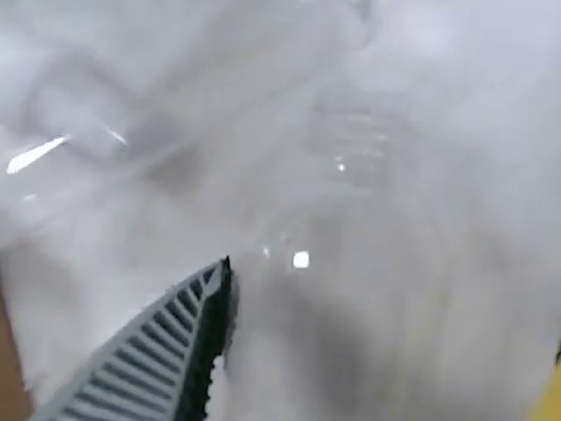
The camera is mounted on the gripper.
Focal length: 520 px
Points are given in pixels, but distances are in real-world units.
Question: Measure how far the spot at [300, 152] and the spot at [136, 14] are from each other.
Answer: 5.5 cm or so.

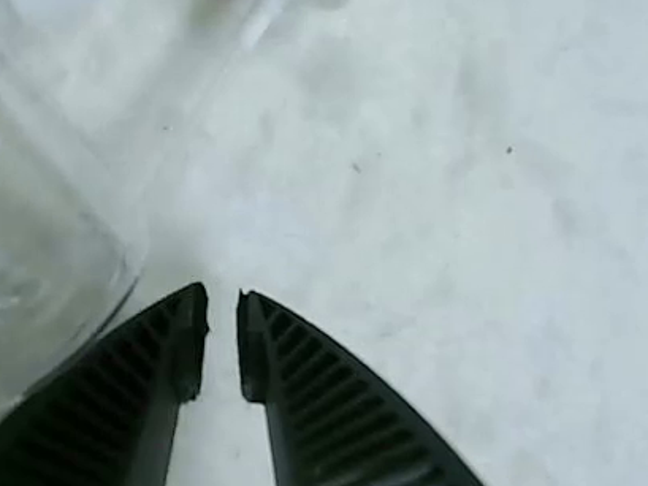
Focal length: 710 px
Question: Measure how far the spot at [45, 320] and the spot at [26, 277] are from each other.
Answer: 1.0 cm or so.

